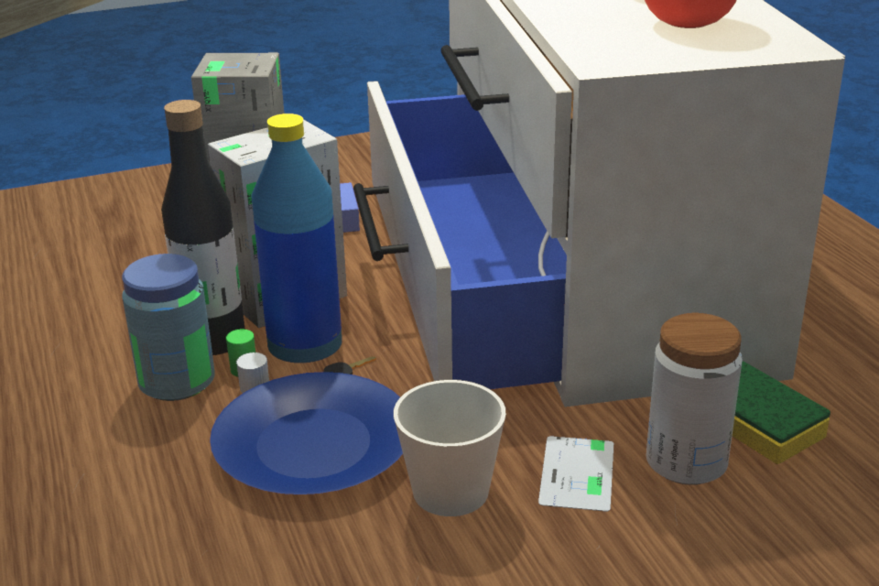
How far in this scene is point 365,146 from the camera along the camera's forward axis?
1494mm

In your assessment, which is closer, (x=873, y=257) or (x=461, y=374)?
(x=461, y=374)

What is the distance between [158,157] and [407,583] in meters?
3.172

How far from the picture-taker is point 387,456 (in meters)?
0.919

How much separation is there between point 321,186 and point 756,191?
0.359 meters

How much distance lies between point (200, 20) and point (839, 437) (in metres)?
4.537

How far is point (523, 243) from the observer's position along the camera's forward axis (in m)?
1.224

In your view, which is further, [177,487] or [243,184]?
[243,184]

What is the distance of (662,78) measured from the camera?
0.862 metres

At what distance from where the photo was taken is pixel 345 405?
0.993 m

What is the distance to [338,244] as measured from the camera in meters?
1.131

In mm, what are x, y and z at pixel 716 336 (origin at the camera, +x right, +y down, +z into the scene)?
(203, 32, 860)

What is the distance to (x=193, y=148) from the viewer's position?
99.1 cm

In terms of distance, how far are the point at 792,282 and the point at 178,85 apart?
371.5cm

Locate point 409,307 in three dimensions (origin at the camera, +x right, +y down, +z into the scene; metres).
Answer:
(-0.029, 0.014, 1.145)

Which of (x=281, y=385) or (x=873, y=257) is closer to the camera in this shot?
(x=281, y=385)

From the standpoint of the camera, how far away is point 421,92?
426.9cm

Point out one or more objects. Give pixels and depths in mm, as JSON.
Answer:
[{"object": "bottle", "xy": [296, 249], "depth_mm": 1004}]
